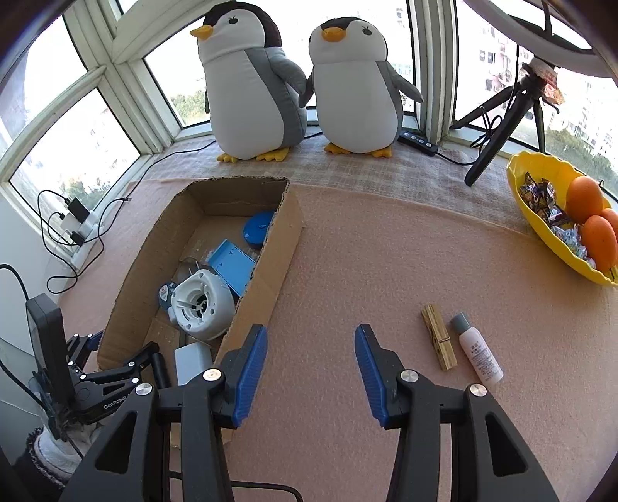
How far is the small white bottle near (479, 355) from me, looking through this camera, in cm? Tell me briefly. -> The small white bottle near (479, 355) sits 15 centimetres from the camera.
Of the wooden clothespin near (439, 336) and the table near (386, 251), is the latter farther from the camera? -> Yep.
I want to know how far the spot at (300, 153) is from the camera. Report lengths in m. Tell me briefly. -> The estimated depth of the spot at (300, 153) from the camera is 0.36 metres.
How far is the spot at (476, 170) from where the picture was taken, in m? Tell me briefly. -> In this image, the depth of the spot at (476, 170) is roughly 0.24 metres.
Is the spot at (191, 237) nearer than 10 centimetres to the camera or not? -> Nope.
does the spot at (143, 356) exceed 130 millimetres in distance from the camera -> Yep.
